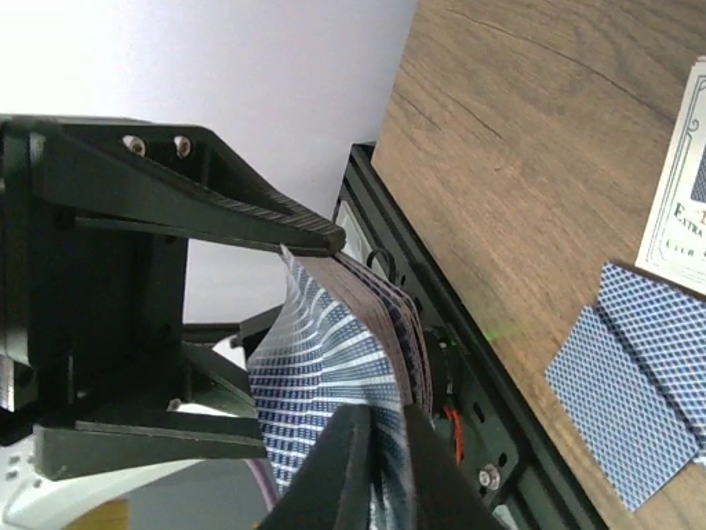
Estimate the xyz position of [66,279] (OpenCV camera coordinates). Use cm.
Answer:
(-8.1, 0.4, 15.5)

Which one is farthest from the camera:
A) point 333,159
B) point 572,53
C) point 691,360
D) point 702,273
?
point 333,159

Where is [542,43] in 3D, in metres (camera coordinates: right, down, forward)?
(0.118, -0.138, 0.324)

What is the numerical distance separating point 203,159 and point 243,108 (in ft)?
1.356

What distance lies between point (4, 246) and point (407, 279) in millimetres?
356

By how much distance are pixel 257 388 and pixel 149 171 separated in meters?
0.065

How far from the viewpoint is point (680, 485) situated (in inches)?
9.38

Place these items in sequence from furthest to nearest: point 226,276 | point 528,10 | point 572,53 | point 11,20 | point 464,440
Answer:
point 226,276 > point 11,20 > point 464,440 > point 528,10 > point 572,53

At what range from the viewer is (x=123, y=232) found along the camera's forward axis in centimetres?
16.6

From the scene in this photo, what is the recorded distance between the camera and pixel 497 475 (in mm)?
345

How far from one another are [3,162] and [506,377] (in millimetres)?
308

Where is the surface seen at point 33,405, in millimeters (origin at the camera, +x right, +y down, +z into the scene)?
(-97, 42, 167)

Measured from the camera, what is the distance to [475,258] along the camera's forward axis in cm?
39.0

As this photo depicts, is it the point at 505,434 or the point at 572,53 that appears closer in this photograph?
the point at 572,53

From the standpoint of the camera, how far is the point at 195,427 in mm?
160

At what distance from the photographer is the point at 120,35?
48.8 centimetres

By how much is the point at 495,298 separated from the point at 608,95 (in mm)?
149

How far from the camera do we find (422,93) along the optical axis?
465 mm

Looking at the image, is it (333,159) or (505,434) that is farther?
(333,159)

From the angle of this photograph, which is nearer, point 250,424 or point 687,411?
point 250,424

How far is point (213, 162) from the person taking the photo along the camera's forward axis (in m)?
0.178

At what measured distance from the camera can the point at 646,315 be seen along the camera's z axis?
0.829ft

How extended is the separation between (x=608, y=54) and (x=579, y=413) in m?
0.194
